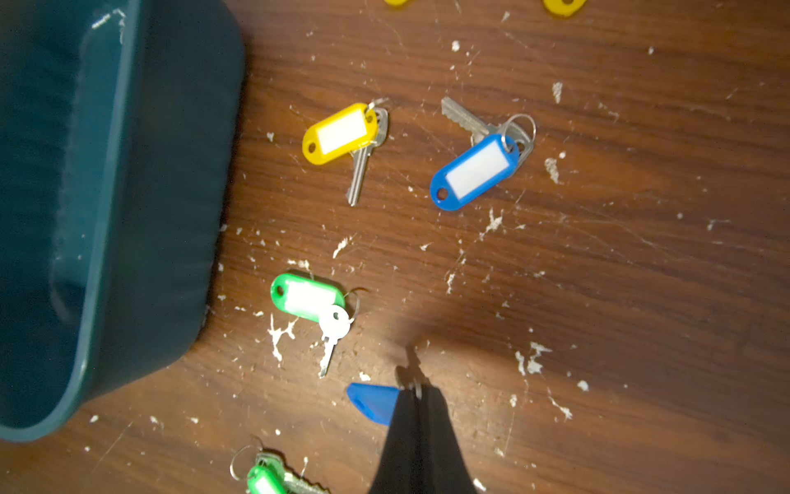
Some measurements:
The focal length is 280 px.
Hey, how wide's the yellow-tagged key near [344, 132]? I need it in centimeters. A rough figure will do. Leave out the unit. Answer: 2
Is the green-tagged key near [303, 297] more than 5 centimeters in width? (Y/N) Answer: N
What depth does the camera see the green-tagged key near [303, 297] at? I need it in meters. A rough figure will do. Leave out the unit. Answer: 0.16
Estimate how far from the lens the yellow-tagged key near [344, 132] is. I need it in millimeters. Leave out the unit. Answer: 161
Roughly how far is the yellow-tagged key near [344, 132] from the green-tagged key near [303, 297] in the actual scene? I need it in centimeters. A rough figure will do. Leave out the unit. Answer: 9
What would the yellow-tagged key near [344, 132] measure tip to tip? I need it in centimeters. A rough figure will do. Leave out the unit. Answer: 5
